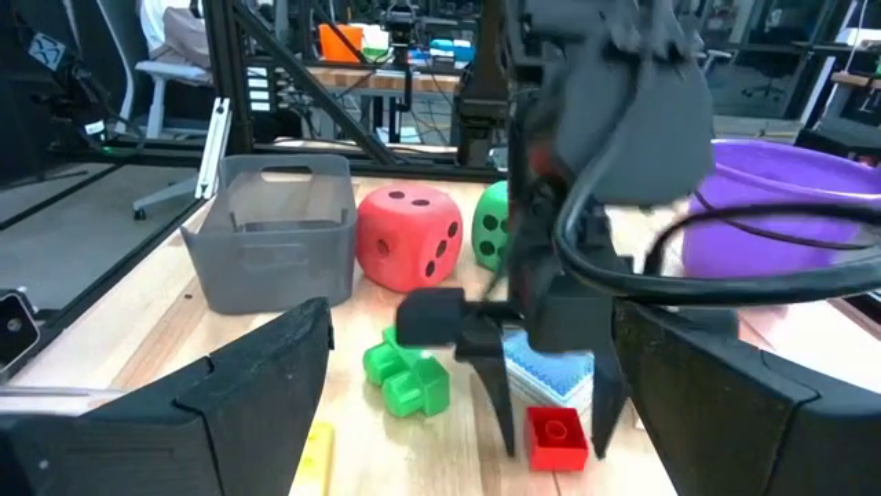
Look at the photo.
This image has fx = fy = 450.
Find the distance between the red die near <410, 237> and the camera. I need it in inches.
15.6 inches.
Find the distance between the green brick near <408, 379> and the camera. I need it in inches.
11.6 inches.
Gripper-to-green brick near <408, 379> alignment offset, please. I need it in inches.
1.2 inches to the left / 5.2 inches down.
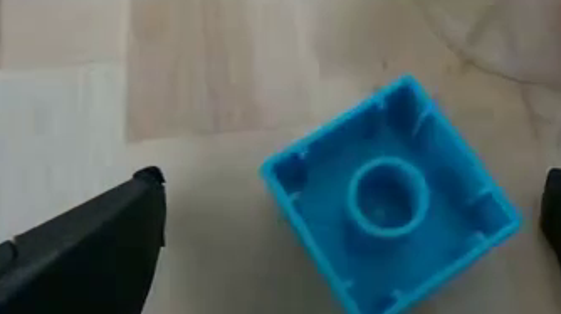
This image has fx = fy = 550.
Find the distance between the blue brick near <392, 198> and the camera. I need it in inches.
3.8 inches.
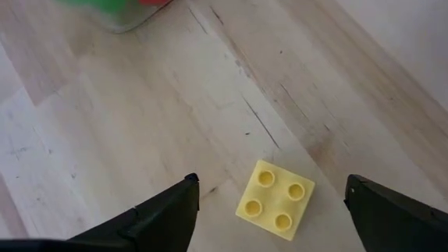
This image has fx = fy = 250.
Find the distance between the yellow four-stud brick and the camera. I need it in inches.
5.4 inches.
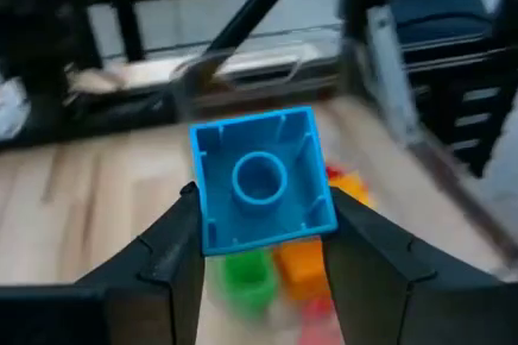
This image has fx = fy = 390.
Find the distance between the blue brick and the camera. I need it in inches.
4.0 inches.
